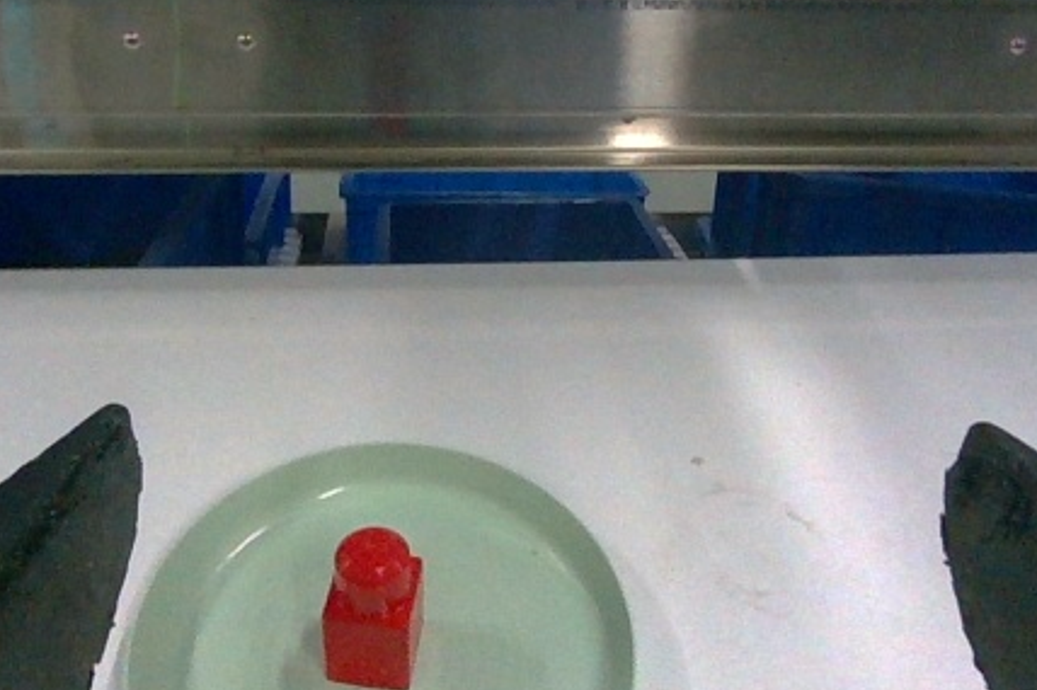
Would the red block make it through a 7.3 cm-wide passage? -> Yep
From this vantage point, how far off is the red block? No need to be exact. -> Around 33 cm
